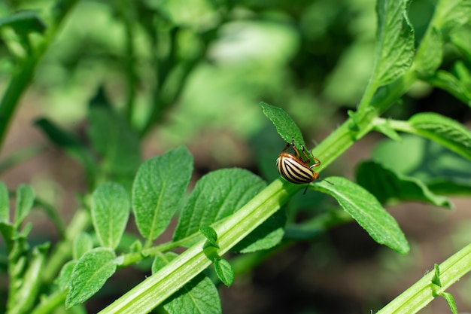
By my estimate, the beetle's striped wing case is 18.4 cm from the camera.
The real-world distance between the beetle's striped wing case @ [294, 169] and the green stem @ [251, 212] is approximately 1.3 cm.
